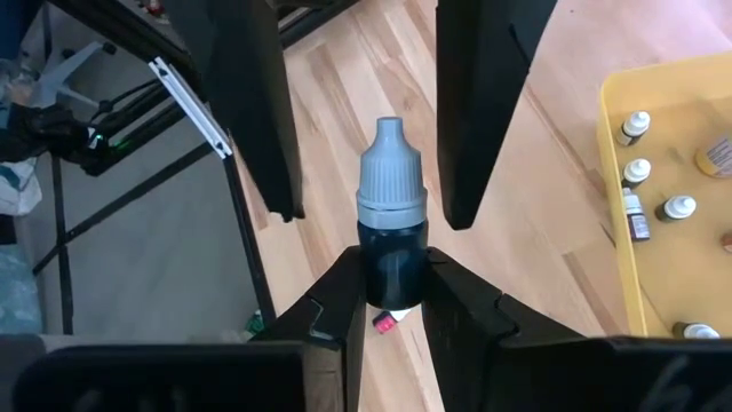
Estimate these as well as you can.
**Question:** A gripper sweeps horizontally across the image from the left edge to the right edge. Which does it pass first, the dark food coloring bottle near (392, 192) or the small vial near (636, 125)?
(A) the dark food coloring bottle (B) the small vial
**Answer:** (A)

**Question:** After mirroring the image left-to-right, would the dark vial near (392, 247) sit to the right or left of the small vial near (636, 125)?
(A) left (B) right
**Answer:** (B)

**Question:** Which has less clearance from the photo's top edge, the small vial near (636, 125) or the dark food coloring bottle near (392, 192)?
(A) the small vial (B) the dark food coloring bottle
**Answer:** (A)

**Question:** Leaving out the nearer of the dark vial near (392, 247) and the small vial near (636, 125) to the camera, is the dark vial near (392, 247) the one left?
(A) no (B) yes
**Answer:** (A)

